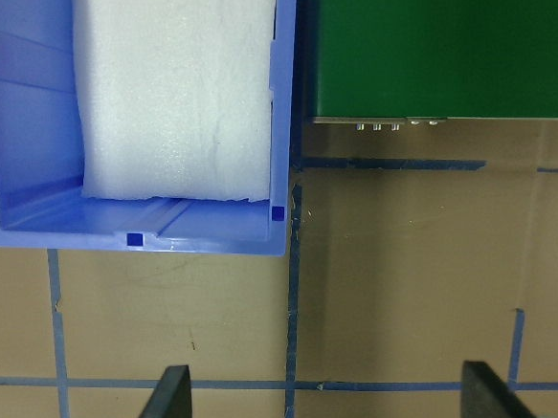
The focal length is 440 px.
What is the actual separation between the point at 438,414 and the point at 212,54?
439mm

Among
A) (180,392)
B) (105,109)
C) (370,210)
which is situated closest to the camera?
(180,392)

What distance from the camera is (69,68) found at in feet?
1.241

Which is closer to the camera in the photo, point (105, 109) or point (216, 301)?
point (105, 109)

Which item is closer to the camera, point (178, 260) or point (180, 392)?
point (180, 392)

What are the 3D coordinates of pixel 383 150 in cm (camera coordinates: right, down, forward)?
(10.1, -5.6, 42.7)

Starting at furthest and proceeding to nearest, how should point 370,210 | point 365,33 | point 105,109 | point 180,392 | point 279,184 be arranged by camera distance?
point 370,210, point 105,109, point 365,33, point 279,184, point 180,392

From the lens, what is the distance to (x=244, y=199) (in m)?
0.402

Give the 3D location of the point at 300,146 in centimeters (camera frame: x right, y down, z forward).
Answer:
(2.0, -6.0, 42.5)

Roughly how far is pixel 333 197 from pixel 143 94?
19.8cm

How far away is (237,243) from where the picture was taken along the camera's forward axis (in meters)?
0.302

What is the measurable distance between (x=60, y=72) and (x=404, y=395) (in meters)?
0.457

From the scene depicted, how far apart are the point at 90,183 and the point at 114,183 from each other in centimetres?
2.1

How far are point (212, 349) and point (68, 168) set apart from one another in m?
0.227

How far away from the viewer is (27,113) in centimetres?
32.4

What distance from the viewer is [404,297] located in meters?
0.455

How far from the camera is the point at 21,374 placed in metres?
0.466

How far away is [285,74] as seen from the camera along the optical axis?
0.946ft

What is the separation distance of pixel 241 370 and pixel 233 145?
238 millimetres

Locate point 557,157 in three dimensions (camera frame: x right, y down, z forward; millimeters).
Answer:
(274, -51, 431)

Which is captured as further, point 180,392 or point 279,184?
point 279,184

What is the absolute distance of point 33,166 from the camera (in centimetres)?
33.3

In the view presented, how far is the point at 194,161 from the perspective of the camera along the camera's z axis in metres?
0.395
